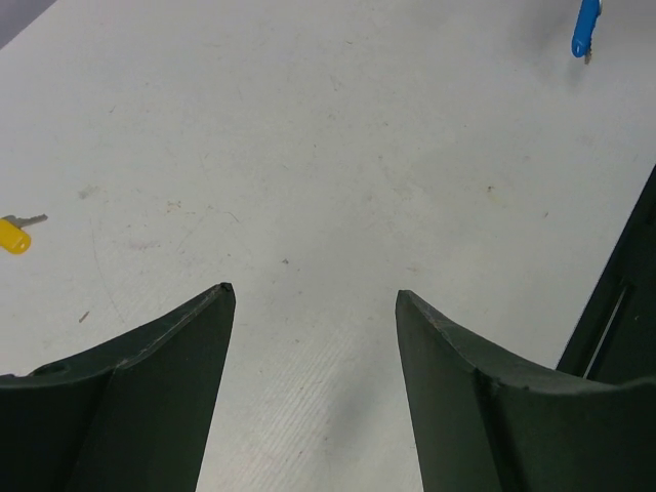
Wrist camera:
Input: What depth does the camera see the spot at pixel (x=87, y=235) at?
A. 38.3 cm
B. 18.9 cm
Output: A
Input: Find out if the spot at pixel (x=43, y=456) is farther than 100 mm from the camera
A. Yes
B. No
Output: B
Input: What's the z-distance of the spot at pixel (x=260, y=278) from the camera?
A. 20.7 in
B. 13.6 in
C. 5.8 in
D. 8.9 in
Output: B
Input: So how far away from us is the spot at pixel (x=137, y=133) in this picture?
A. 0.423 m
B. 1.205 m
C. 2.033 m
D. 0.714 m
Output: A
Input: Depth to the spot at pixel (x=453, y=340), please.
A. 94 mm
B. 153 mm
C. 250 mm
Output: A
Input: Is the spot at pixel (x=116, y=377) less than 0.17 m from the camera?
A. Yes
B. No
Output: A
